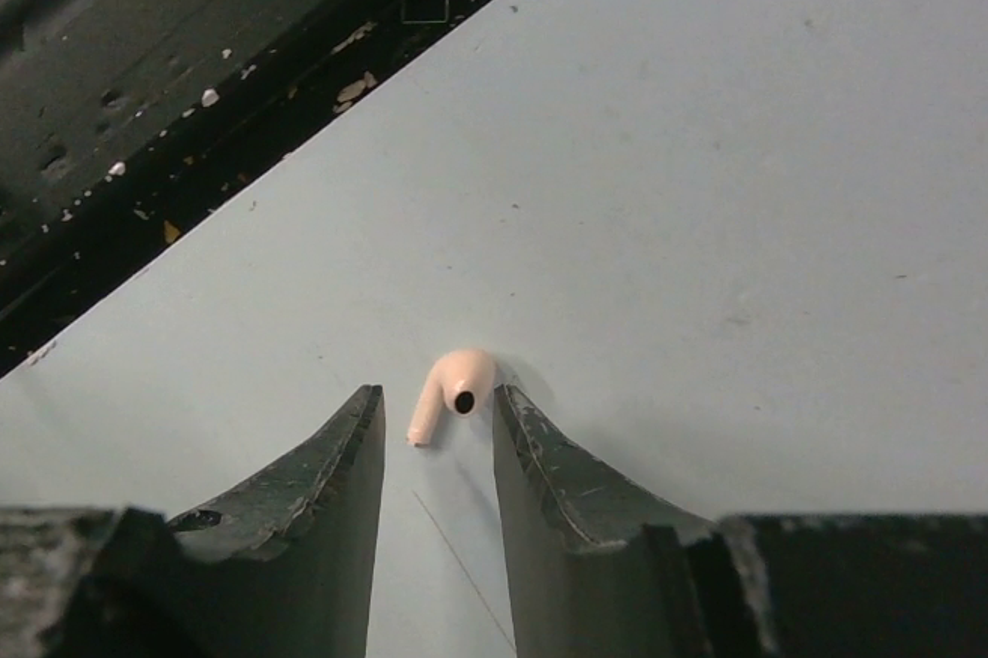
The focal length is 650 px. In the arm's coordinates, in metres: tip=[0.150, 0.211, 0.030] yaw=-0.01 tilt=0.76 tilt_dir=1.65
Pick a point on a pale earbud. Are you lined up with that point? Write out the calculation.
Pale earbud: pixel (458, 381)
Going straight down, the gripper lands at: (442, 382)
Offset right in the image ≈ 0.004 m
Offset up in the image ≈ 0.000 m
Image right, in the arm's axes = (cos(yaw), sin(yaw)) = (cos(-0.01), sin(-0.01)) = (1.000, -0.010)
Image up, in the arm's axes = (-sin(yaw), cos(yaw)) = (0.010, 1.000)
Move = offset right × image right + offset up × image up = 0.004 × (1.000, -0.010) + 0.000 × (0.010, 1.000) = (0.004, 0.000) m
Target = tip + move = (0.150, 0.211) + (0.004, 0.000) = (0.154, 0.211) m
Length of the move = √(0.004² + 0.000²) = 0.004 m
Lined up (within 0.02 m)? 0.004 < 0.02, so yes
